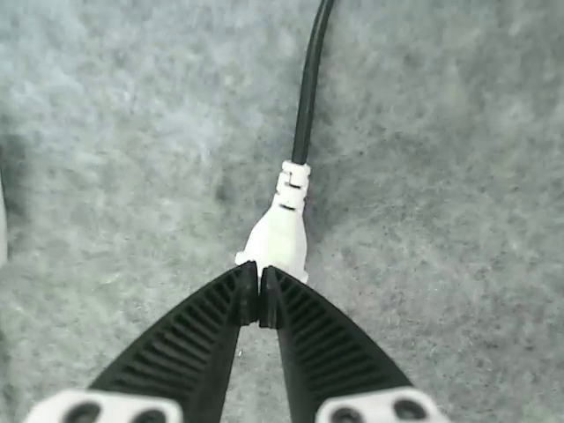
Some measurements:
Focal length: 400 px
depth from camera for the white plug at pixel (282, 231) approx. 5.0 in
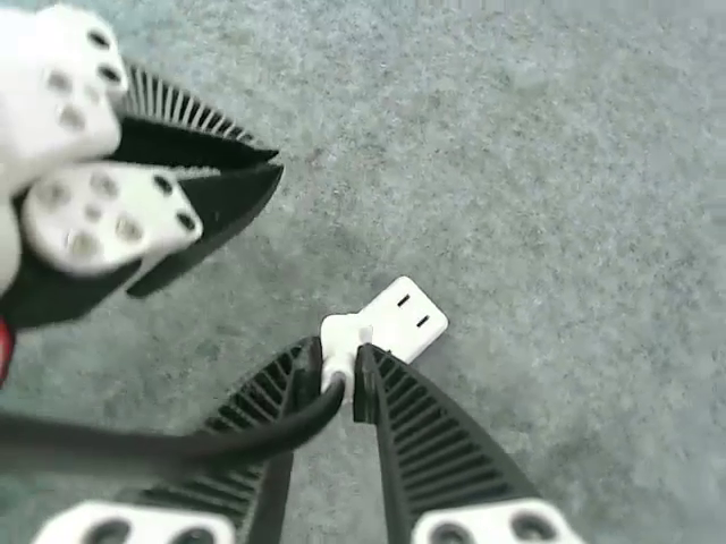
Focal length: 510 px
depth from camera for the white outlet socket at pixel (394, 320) approx. 8.4 in
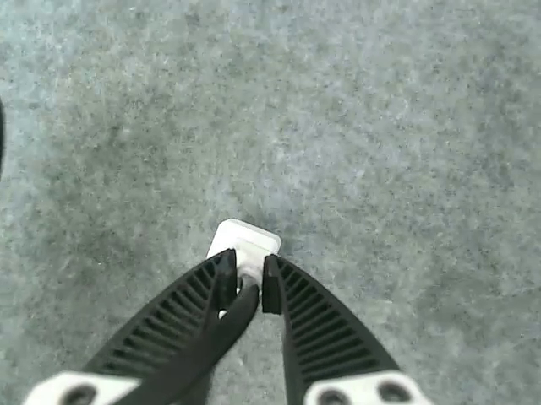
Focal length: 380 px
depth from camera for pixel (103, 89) approx. 8.1 in
